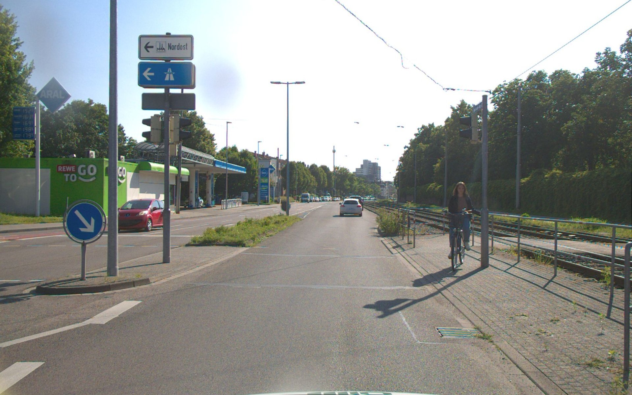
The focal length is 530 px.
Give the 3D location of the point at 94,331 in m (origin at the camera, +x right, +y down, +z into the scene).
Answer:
(-2.51, 1.45, 5.87)

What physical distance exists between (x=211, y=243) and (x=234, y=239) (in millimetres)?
678

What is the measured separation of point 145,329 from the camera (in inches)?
235

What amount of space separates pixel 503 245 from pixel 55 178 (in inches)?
1170

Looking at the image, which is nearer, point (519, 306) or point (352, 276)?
point (519, 306)

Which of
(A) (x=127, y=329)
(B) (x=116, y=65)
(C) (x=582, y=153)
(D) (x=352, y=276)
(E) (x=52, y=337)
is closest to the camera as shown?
(E) (x=52, y=337)

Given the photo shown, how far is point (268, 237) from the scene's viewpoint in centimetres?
1891

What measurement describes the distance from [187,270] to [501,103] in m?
54.8

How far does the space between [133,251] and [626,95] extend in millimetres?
39235

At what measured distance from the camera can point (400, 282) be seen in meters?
9.60

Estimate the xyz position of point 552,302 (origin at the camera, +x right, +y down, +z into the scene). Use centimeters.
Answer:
(323, 145, 742)

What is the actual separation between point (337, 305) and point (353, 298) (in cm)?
64

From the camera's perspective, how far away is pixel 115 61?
9.29m

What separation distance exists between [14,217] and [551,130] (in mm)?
46952

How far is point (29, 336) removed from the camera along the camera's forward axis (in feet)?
18.7

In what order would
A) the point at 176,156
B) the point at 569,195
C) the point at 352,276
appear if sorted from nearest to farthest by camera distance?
1. the point at 352,276
2. the point at 569,195
3. the point at 176,156

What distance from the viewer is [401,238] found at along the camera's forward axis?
18845 mm

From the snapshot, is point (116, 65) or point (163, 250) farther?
point (163, 250)

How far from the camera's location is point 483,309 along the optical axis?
23.8 ft

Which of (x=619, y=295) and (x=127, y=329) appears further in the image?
(x=619, y=295)

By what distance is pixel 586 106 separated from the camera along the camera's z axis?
43.7m

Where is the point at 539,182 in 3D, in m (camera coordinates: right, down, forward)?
(17.00, -0.84, 41.31)

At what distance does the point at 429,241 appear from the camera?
17.5 m
